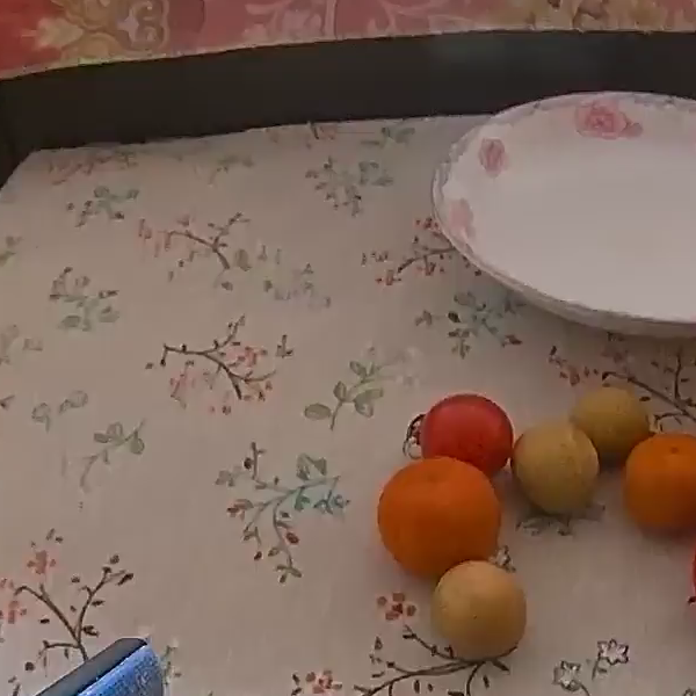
If someone viewed this photo upside down, would the red fruit at (471, 429) look higher than the small brown round fruit at (478, 607) to them?
No.
Is the left half of the image free of the small brown round fruit at (478, 607)?
Yes.
